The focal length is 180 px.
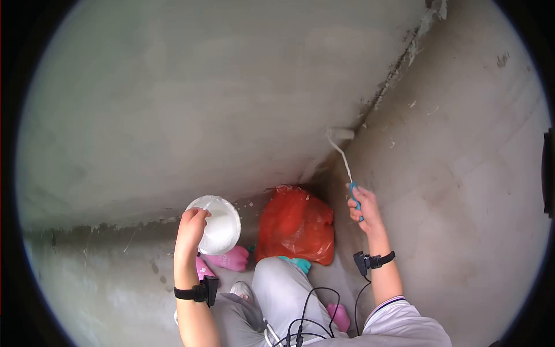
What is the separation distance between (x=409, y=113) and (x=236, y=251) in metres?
0.84

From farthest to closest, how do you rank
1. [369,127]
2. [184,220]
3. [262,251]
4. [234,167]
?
[262,251] > [234,167] > [369,127] > [184,220]

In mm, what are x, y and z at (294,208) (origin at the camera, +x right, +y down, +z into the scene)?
(36, 164, 827)

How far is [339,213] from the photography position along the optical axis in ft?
2.75

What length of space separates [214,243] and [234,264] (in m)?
0.24

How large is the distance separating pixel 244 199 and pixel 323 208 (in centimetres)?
40.9

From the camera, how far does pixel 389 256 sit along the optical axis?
1.201ft

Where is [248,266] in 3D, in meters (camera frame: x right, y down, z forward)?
(-0.189, 0.455, 0.775)

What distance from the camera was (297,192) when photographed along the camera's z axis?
2.793ft

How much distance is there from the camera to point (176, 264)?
0.26 metres

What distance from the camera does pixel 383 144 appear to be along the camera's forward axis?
48.3 centimetres

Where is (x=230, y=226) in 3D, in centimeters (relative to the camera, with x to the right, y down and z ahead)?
(-20.6, 19.0, 60.3)

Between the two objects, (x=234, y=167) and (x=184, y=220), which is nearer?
(x=184, y=220)

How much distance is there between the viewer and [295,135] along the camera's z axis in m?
0.53

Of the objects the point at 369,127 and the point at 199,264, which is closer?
the point at 369,127

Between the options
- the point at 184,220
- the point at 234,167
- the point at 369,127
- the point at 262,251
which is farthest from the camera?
the point at 262,251

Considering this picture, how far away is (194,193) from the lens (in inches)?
28.83

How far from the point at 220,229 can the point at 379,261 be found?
53.4 cm

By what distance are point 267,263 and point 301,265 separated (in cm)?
20.3

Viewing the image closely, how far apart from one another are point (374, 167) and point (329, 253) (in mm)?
486

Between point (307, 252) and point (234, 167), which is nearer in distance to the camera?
point (234, 167)

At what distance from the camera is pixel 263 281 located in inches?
20.26

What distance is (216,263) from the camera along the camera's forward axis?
0.70 m
